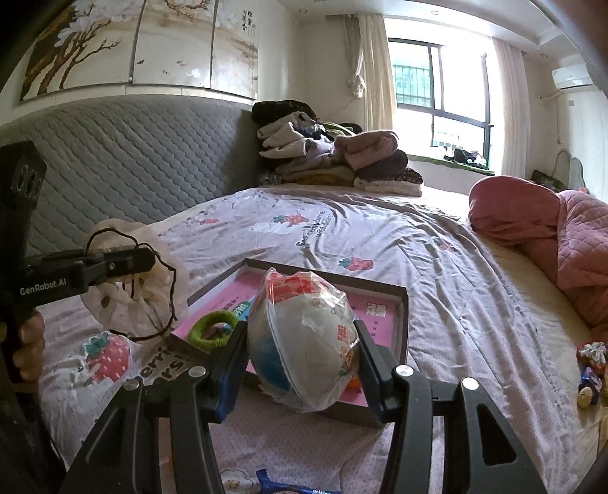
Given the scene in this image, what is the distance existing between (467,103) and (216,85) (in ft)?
10.73

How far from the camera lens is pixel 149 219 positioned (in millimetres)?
756

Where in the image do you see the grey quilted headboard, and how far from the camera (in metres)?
(133,159), 0.643 metres

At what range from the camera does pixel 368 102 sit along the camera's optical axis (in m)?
2.05

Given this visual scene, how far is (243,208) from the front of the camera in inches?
32.22

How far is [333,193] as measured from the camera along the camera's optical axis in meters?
0.92

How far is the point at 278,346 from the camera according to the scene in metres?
0.08

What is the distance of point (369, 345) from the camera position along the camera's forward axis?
89mm

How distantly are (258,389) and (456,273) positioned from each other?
44.2 cm

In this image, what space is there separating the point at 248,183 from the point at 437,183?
7.341ft

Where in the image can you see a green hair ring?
(213, 330)

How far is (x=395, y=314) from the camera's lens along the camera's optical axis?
327mm

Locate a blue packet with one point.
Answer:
(281, 486)

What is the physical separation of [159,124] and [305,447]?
1.11m

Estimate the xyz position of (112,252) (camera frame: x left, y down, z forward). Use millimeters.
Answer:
(138, -10, 129)

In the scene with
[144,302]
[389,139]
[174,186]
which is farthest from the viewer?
[389,139]

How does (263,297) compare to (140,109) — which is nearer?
(263,297)

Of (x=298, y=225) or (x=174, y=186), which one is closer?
(x=298, y=225)

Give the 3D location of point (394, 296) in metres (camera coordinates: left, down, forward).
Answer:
(-0.149, 0.048, 0.353)

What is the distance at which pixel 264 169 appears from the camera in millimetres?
1397
